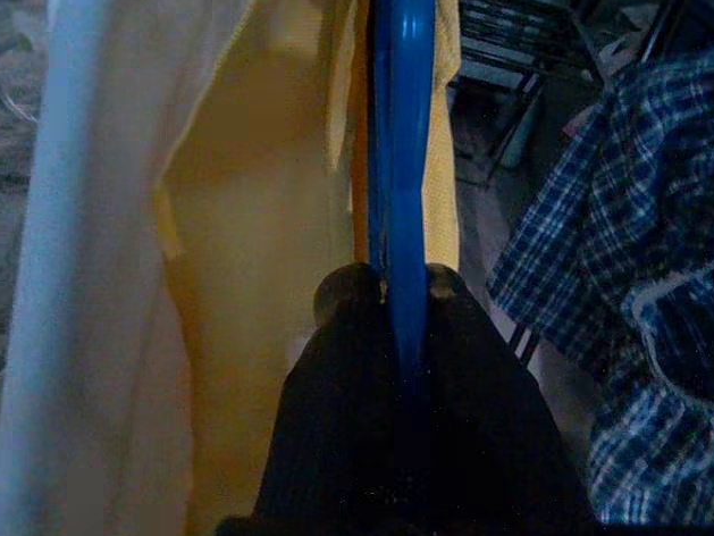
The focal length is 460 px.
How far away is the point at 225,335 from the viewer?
175mm

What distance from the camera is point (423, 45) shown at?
0.228ft

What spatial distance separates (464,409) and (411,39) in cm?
5.4

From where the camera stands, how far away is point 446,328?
72mm

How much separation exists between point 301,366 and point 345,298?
1.4 centimetres

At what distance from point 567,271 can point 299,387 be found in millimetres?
459

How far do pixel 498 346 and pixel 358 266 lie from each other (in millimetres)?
31

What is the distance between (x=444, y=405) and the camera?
0.064m

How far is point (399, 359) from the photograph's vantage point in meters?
0.083

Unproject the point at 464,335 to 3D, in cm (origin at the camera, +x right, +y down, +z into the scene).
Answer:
(1.7, 1.1, 7.1)

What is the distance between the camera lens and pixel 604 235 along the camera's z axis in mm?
397

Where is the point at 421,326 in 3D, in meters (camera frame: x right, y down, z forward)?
(0.010, 0.010, 0.075)

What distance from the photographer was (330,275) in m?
0.133

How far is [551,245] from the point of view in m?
0.469

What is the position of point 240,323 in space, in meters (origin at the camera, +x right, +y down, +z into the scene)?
(-0.044, 0.021, 0.173)

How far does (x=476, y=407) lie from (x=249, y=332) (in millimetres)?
126

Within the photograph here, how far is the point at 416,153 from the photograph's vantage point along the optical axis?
0.232ft
